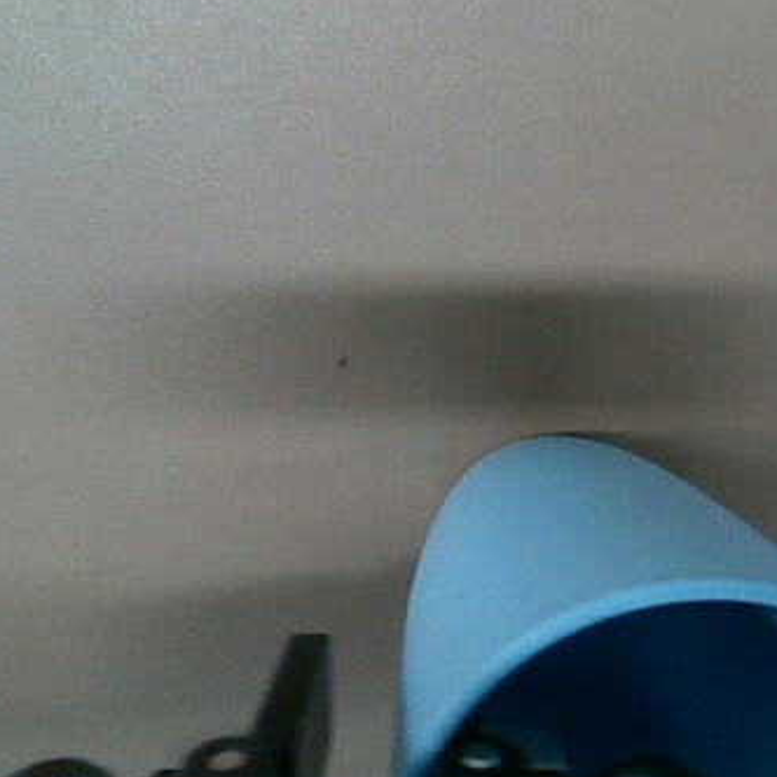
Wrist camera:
Relative to the camera, the blue cup near x=661, y=712 sits at a depth of 8 inches.
With respect to the fingers, the blue cup near x=661, y=712 is located on the right.
